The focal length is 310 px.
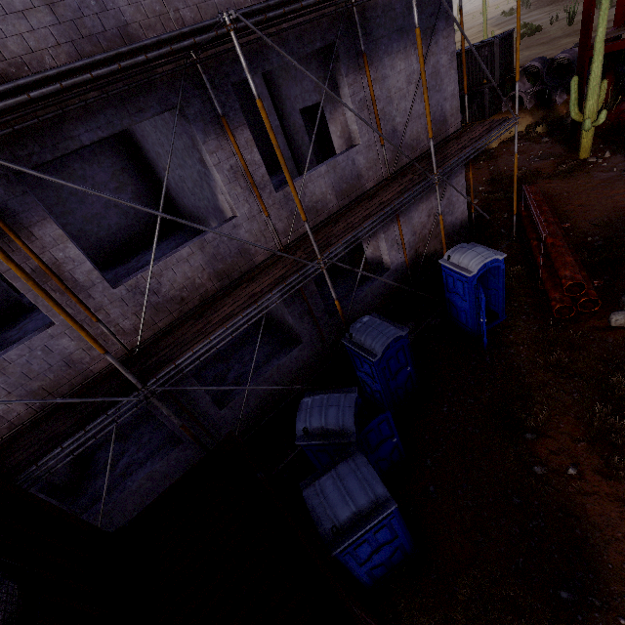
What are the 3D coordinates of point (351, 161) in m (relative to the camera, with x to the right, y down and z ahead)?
(1.03, -4.01, 8.31)

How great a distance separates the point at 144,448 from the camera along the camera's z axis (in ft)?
31.4

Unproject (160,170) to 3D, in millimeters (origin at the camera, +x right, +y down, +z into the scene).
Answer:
(-5421, -5073, 11156)

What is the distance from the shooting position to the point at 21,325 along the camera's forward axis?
32.9 feet

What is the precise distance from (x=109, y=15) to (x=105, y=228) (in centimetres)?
889

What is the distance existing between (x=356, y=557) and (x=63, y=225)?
13.7 m

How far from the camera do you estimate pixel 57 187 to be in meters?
11.0

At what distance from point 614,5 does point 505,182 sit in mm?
86120

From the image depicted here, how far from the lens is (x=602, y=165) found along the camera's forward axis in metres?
13.8

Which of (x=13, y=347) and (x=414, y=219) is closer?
(x=13, y=347)

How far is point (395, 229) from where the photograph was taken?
10109mm

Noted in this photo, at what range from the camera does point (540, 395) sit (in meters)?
7.12

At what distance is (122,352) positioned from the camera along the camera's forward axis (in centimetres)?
637

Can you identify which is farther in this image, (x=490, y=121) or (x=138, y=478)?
(x=490, y=121)

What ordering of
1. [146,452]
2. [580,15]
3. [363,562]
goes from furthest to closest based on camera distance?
[580,15]
[146,452]
[363,562]

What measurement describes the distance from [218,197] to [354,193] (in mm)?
3738

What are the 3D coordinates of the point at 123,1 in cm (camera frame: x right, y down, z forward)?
(-295, -486, 489)

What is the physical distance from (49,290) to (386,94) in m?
8.99

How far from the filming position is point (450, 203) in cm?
1147

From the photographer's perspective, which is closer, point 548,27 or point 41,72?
point 41,72

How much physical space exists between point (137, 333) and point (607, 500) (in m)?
9.23

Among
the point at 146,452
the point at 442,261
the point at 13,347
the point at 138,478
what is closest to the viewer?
the point at 13,347

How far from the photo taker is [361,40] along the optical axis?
7.20 m
